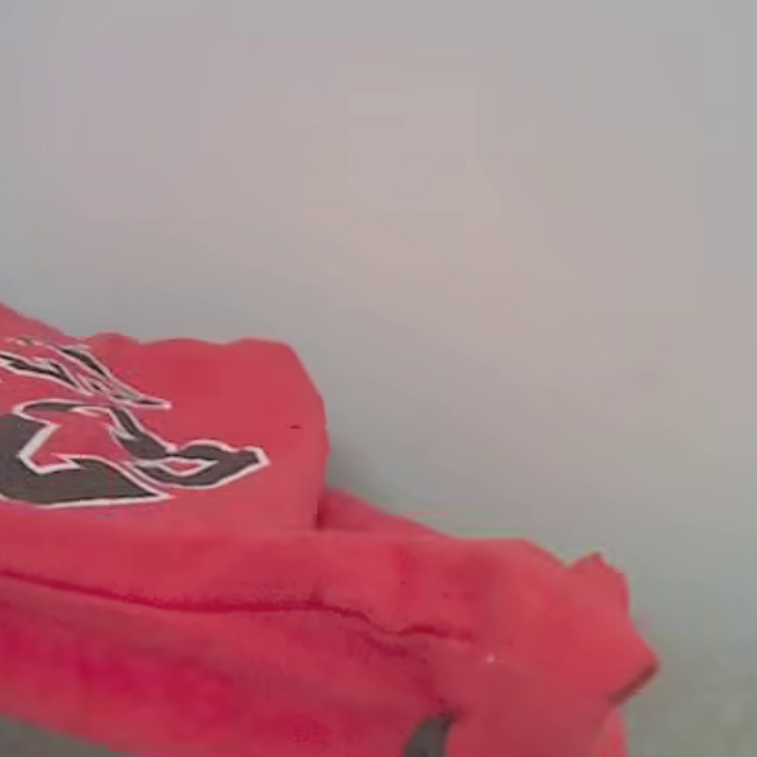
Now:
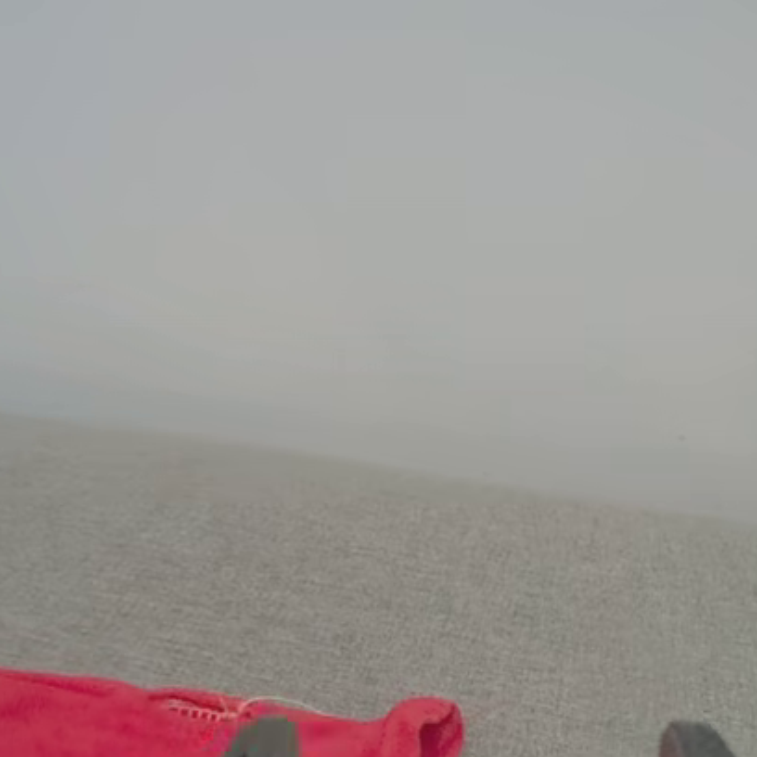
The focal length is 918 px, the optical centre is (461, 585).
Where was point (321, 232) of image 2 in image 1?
[503, 277]
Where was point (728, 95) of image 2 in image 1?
out of view
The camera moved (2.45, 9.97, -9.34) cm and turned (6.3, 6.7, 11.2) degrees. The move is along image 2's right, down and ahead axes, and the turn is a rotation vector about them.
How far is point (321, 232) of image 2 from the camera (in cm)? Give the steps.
Match in image 1: (503, 277)
Lens distortion: small
With the camera's turn undone = (503, 277) rotated by (-6.3, -6.7, -11.2) degrees = (347, 392)
Disparity in y = 392 - 232 = 160 px
Pixels from centre = 392 - 585 = -193 px
Depth = (focal length · move down - pixels from centre · move ahead) / disparity = (918 · 9.97 - (-193) · (-9.34)) / 160 = (9152.46 - 1802.62) / 160 = 7349.84 / 160 = 45.9 cm
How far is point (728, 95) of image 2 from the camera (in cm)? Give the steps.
Match in image 1: out of view, so can't triangulate
Depth by eye ≈ 39.8 cm
